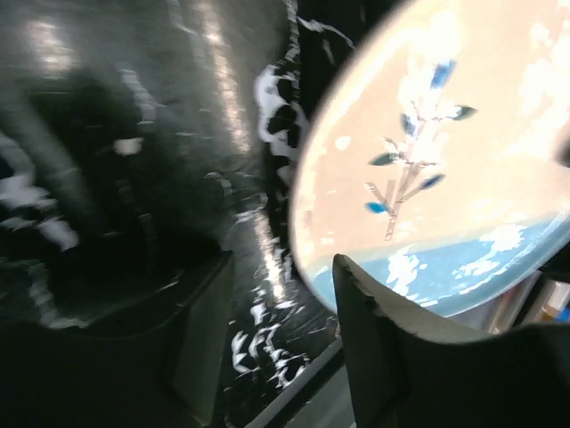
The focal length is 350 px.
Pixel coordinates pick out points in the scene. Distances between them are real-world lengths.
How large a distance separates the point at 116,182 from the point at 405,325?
92 millimetres

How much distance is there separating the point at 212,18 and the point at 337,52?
0.203 feet

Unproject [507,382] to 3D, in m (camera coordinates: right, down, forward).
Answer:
(0.025, 0.019, 0.039)

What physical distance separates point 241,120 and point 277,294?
0.322ft

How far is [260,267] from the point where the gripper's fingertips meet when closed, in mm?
24

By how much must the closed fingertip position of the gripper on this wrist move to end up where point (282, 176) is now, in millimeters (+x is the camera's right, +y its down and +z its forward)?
(0, -37, 7)

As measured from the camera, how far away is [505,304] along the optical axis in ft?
2.040

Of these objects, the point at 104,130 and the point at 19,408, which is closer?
the point at 19,408

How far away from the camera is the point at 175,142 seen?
0.116 meters

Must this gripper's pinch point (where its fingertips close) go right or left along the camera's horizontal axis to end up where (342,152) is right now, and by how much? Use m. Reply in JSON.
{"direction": "right", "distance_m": 0.027}

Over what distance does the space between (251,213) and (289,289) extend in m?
0.062

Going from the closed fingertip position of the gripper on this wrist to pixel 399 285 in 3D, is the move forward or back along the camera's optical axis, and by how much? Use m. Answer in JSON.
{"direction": "forward", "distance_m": 0.083}

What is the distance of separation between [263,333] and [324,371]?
0.343ft

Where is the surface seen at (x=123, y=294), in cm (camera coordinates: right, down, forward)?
(-5.9, 2.8, 12.5)

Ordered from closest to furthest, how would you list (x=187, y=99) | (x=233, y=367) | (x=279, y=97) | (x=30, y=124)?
1. (x=30, y=124)
2. (x=187, y=99)
3. (x=279, y=97)
4. (x=233, y=367)

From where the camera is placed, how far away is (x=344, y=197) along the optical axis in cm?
17.2

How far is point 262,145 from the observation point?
0.464ft

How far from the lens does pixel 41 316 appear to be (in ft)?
0.355

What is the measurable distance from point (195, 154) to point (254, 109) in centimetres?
2.9

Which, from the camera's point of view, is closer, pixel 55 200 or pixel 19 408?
pixel 19 408

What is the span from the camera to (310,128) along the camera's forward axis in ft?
0.506

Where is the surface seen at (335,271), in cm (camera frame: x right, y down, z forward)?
(2.0, 2.2, 14.0)

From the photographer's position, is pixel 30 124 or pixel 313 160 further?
pixel 313 160

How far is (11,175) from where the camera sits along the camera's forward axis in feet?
0.292

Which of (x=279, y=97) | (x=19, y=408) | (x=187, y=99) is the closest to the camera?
(x=19, y=408)

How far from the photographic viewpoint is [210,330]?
0.104m

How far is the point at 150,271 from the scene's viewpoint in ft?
0.422
